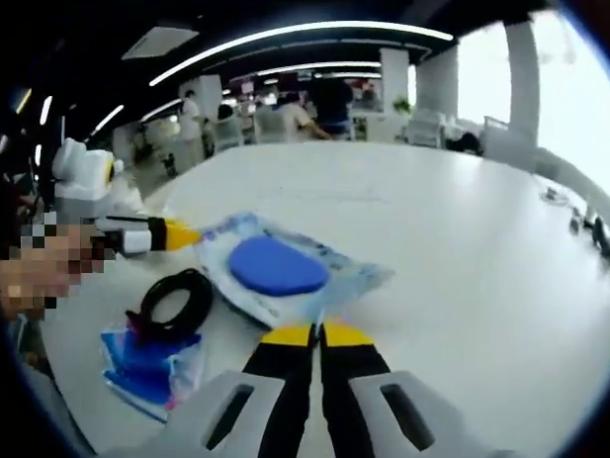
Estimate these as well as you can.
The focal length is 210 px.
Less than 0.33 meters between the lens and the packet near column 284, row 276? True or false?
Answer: true
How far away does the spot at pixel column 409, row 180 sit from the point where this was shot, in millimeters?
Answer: Looks like 471 millimeters.
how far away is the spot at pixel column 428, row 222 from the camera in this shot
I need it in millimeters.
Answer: Maybe 318 millimeters.
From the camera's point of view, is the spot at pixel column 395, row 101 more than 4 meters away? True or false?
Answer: false
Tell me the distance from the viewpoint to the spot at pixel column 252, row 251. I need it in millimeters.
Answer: It's roughly 205 millimeters from the lens.
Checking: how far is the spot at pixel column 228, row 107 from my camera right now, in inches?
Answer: That's 94.7 inches.
